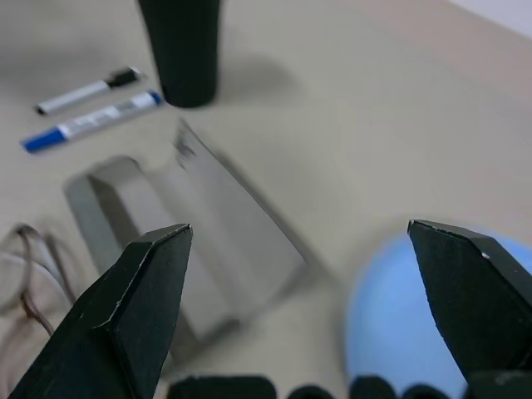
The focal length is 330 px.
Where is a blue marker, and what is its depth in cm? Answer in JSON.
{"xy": [80, 126], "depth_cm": 28.8}
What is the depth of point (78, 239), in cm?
22.1
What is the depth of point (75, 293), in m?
0.200
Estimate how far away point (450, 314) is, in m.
0.082
